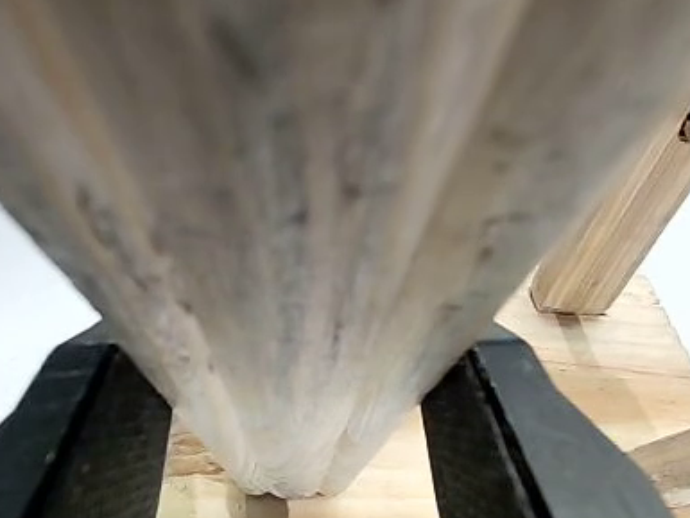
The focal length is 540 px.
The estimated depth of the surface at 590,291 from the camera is 24 centimetres.
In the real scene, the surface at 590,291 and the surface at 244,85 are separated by 23 centimetres, point to point.
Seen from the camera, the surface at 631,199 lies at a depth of 22 centimetres.
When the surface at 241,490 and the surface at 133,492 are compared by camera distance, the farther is the surface at 241,490.
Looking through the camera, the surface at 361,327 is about 6 centimetres away.
